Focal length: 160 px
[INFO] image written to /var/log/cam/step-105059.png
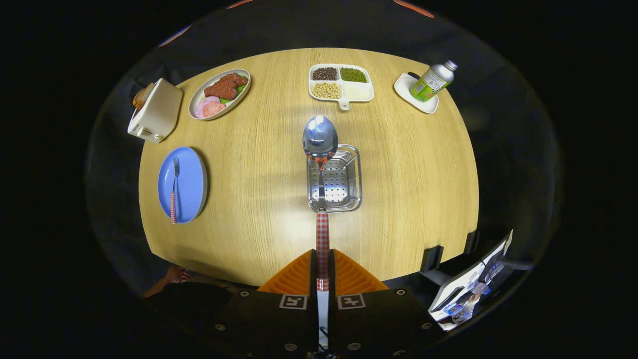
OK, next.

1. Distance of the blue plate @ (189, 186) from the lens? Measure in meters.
0.30 m
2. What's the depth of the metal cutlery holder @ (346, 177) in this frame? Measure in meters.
0.32 m
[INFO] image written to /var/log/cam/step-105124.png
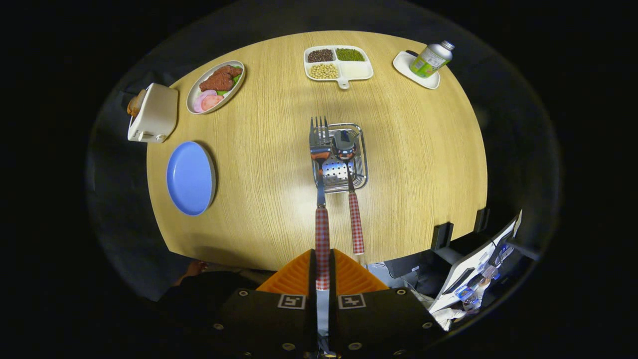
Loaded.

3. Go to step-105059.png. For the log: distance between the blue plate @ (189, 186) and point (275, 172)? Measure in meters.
0.23 m
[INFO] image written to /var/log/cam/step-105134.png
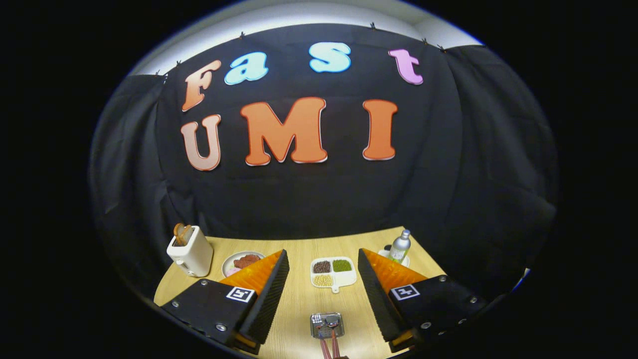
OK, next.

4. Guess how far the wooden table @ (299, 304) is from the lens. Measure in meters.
0.36 m
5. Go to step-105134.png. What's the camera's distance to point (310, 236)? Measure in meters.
0.83 m
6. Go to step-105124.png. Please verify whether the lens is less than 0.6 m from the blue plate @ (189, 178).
yep
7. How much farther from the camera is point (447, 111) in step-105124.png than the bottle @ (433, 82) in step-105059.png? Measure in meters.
0.06 m
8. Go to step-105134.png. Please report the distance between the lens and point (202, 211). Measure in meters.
0.80 m
